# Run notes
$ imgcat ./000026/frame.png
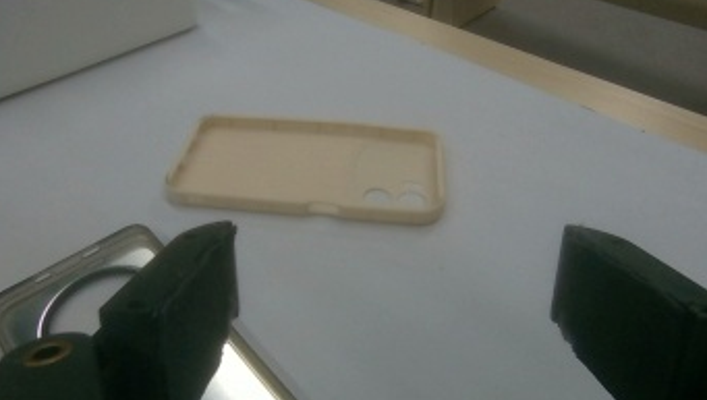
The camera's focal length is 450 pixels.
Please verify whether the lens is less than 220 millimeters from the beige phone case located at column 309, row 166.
no
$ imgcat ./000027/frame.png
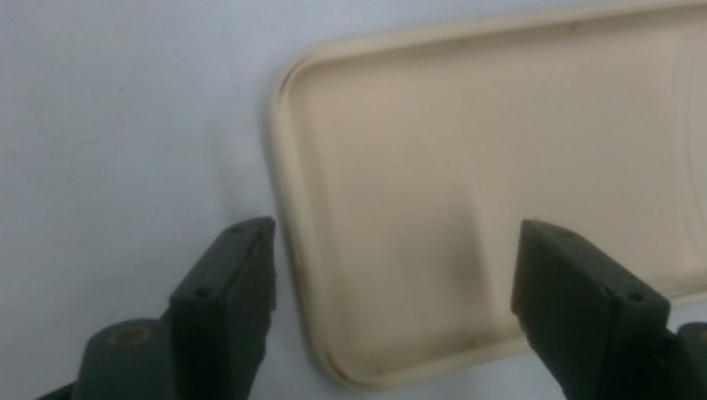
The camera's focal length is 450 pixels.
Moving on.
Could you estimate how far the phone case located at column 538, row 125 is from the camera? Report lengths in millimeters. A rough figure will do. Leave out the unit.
123
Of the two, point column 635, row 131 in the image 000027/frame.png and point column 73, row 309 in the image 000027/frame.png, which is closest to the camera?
point column 73, row 309 in the image 000027/frame.png
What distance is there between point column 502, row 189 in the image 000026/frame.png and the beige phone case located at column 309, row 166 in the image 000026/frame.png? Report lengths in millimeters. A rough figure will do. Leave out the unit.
123
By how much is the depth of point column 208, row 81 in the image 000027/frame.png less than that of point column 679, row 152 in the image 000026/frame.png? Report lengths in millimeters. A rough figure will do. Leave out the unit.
206
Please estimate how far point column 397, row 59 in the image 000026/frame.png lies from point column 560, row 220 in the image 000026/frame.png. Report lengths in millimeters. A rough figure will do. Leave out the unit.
213
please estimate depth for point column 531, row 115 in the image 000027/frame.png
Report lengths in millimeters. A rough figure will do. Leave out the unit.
122
